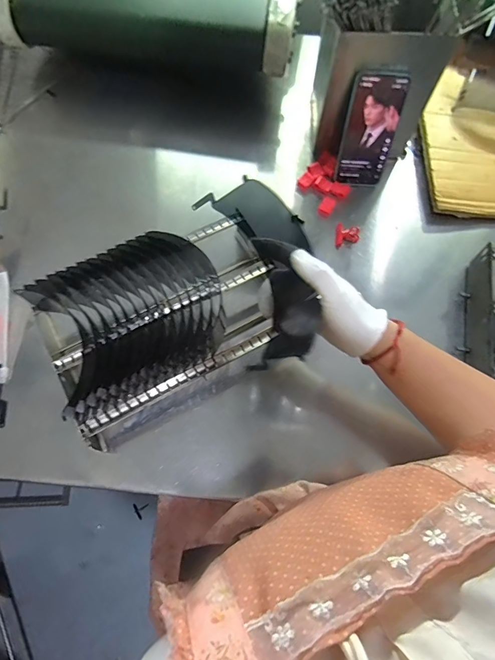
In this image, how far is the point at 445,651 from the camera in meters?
0.177

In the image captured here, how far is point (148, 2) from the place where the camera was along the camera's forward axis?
2.053ft

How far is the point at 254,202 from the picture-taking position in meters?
0.626

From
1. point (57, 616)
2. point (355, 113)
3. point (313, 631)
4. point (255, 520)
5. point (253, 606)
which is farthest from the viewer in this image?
point (57, 616)

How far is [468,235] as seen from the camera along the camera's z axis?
0.621 metres

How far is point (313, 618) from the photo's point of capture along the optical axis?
203mm

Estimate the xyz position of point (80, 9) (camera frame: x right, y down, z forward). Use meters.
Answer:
(-0.264, -0.508, 0.620)

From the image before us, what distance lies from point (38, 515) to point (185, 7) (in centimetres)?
132.9

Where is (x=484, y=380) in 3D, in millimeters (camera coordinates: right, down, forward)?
(233, 50, 385)

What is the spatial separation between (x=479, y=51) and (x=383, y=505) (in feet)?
2.550

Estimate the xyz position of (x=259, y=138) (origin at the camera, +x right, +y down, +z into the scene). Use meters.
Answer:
(0.021, -0.338, 0.692)

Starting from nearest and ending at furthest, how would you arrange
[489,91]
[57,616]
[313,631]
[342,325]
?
[313,631], [342,325], [489,91], [57,616]

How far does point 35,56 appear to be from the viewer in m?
0.735

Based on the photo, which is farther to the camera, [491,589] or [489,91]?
[489,91]

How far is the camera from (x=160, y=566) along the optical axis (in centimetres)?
50.4

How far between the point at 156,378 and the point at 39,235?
0.333m

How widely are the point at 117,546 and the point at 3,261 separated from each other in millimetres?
998

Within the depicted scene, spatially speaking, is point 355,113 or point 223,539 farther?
point 355,113

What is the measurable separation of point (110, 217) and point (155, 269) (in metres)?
0.155

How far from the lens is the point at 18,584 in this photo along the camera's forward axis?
113.7 centimetres

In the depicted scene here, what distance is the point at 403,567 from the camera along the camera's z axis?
0.216 meters

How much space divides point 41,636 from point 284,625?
128.6cm
